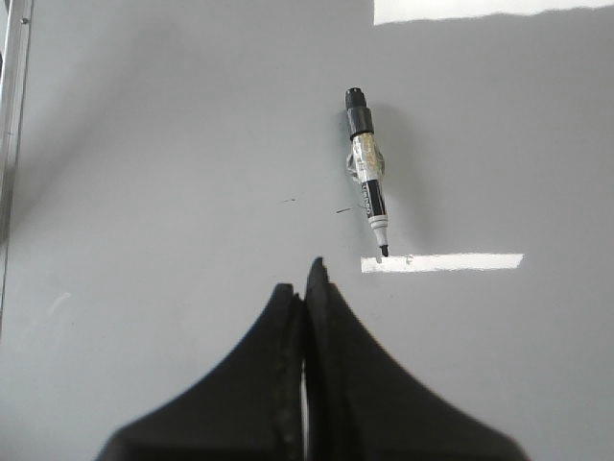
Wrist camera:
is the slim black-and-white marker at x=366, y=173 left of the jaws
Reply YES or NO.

NO

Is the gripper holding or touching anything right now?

No, the gripper doesn't appear to be holding anything.

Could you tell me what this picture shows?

A black-and-white marker lies on a smooth, pale grey surface with bright reflections, while dark gripper fingers reach in from the bottom of the view.

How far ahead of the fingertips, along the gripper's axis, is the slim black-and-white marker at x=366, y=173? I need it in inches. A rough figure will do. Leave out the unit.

10

